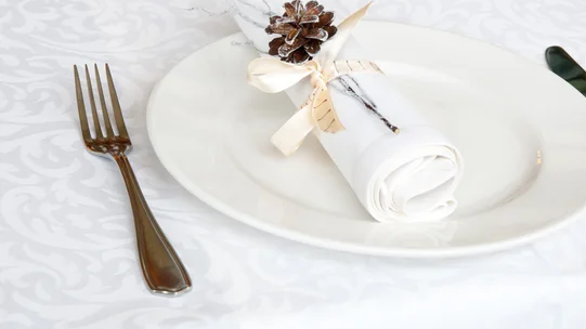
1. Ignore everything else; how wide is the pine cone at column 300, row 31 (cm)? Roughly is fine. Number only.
4
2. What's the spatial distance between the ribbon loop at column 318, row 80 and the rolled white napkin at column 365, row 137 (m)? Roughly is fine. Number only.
0.05
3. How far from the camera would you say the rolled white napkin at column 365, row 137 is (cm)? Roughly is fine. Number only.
64
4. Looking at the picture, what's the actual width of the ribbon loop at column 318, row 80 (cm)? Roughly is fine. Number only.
6
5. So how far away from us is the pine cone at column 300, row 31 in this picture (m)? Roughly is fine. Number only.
0.68
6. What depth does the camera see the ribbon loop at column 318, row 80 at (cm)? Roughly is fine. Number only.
68
